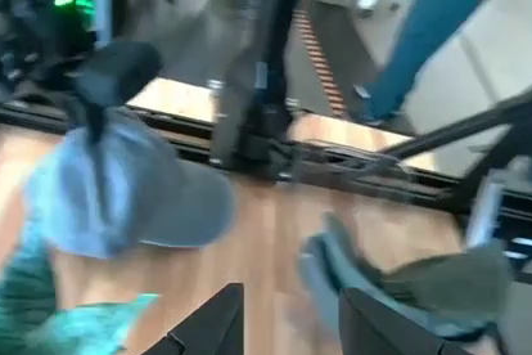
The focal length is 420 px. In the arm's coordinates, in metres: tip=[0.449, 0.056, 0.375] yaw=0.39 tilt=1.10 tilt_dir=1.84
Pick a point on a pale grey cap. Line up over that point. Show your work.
Pale grey cap: pixel (121, 193)
Where the gripper would land: below the image
Offset right in the image ~ -0.107 m
Offset up in the image ~ 0.259 m
Image right, in the arm's axes = (cos(yaw), sin(yaw)) = (cos(0.39), sin(0.39)) = (0.925, 0.380)
Image up, in the arm's axes = (-sin(yaw), cos(yaw)) = (-0.380, 0.925)
Move = offset right * image right + offset up * image up = -0.107 * (0.925, 0.380) + 0.259 * (-0.380, 0.925) = (-0.197, 0.199) m
Target = tip + move = (0.449, 0.056) + (-0.197, 0.199) = (0.252, 0.255) m
Distance to move = sqrt((-0.197)**2 + 0.199**2) = 0.280 m
Lined up to begin with (within 0.02 m)? 0.280 >= 0.02, so no
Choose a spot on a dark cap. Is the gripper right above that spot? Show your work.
Dark cap: pixel (434, 290)
Where the gripper would land: below the image
Offset right in the image ~ 0.225 m
Offset up in the image ~ 0.190 m
Image right, in the arm's axes = (cos(yaw), sin(yaw)) = (cos(0.39), sin(0.39)) = (0.925, 0.380)
Image up, in the arm's axes = (-sin(yaw), cos(yaw)) = (-0.380, 0.925)
Move = offset right * image right + offset up * image up = 0.225 * (0.925, 0.380) + 0.190 * (-0.380, 0.925) = (0.136, 0.261) m
Target = tip + move = (0.449, 0.056) + (0.136, 0.261) = (0.585, 0.317) m
Distance to move = sqrt(0.136**2 + 0.261**2) = 0.294 m
Lined up (within 0.02 m)? 0.294 >= 0.02, so no
